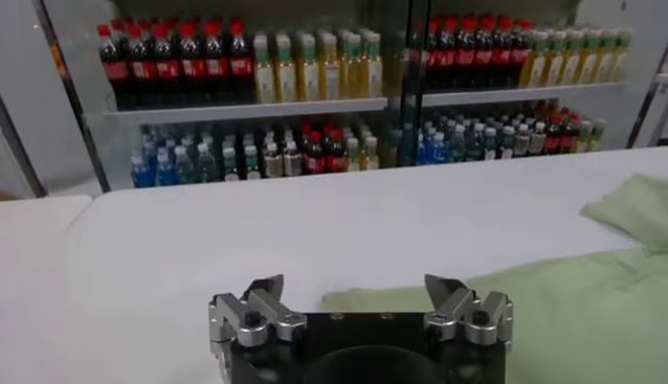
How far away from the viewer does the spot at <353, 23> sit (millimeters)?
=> Roughly 1345mm.
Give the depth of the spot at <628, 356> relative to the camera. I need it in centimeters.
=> Roughly 25.5cm.
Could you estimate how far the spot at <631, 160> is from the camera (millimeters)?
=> Roughly 548mm.
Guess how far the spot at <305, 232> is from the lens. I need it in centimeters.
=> Roughly 38.6cm.
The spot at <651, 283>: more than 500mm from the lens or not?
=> No.
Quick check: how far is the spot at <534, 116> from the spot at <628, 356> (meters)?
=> Roughly 1.451m.
